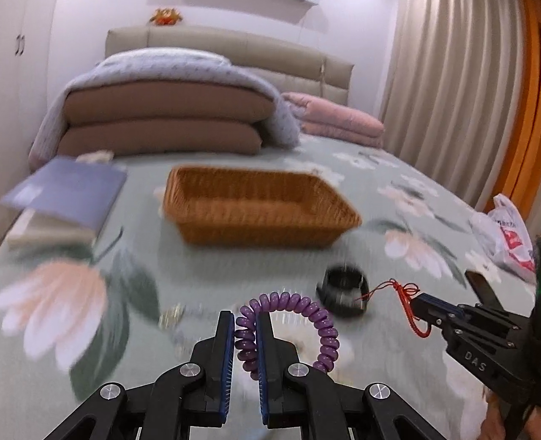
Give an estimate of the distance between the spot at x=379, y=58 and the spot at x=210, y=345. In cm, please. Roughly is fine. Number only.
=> 287
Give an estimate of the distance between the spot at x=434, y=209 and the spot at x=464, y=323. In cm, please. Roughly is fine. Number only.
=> 76
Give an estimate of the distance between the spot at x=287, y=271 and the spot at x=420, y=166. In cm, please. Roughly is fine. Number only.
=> 206
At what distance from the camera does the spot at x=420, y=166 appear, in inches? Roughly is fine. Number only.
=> 75
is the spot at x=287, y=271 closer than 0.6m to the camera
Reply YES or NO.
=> YES.
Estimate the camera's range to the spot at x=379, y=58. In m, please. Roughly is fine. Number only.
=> 2.10
